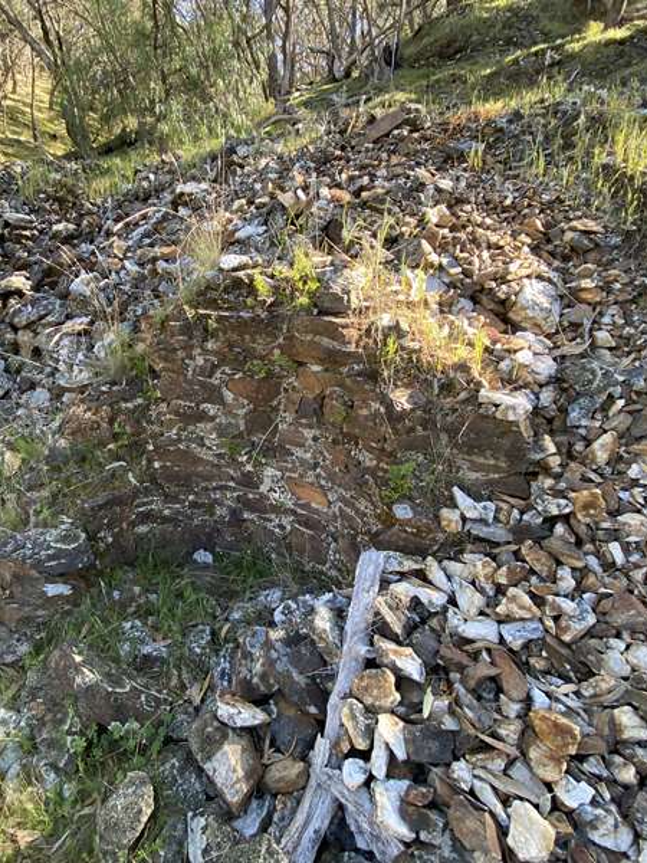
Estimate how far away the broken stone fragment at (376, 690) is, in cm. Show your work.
Edge pixels: (352, 693), (399, 693)
True span ≈ 16.4 cm
Span in the image = 399 - 352 = 47 px
Focal length ≈ 570 px
Distance = focal length · true span / span in the image = 570 · 16.4 / 47 = 198.9 cm
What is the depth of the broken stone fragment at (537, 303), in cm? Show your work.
Edge pixels: (534, 278), (534, 333)
True span ≈ 26.4 cm
Span in the image = 333 - 278 = 55 px
Distance = focal length · true span / span in the image = 570 · 26.4 / 55 = 273.6 cm
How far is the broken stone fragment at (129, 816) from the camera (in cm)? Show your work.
Edge pixels: (147, 774), (99, 858)
True span ≈ 36.1 cm
Span in the image = √((147 - 99)² + (858 - 774)²) = 97 px
Distance = focal length · true span / span in the image = 570 · 36.1 / 97 = 212.1 cm
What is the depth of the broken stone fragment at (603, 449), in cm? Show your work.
Edge pixels: (587, 463), (617, 434)
True span ≈ 16.7 cm
Span in the image = √((617 - 587)² + (463 - 434)²) = 42 px
Distance = focal length · true span / span in the image = 570 · 16.7 / 42 = 226.6 cm
